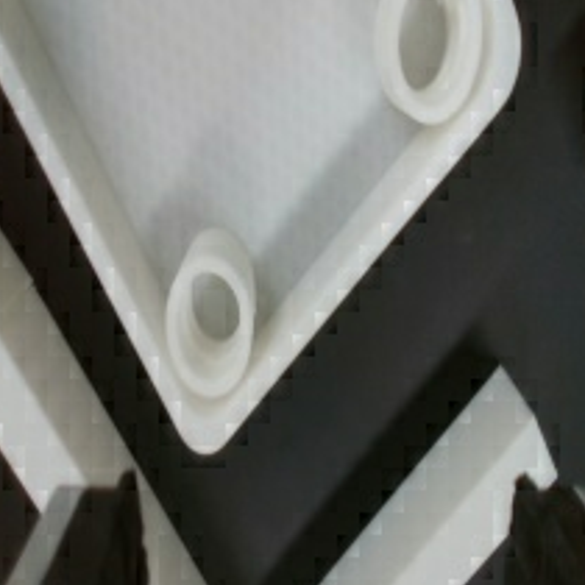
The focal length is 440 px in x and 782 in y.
From the viewpoint of this photo, the white strip at x=399, y=508 is 21.0 centimetres away.
A string stretched from the white strip at x=399, y=508 to the point at x=252, y=252 would measure 9.8 centimetres.
The distance from the point at x=207, y=522 to the point at x=324, y=115 is 12.3 centimetres.
Between the point at x=207, y=522 and the point at x=157, y=196, the one more in the foreground is the point at x=157, y=196.
The picture puts the point at x=252, y=252 at a depth of 19.4 centimetres.
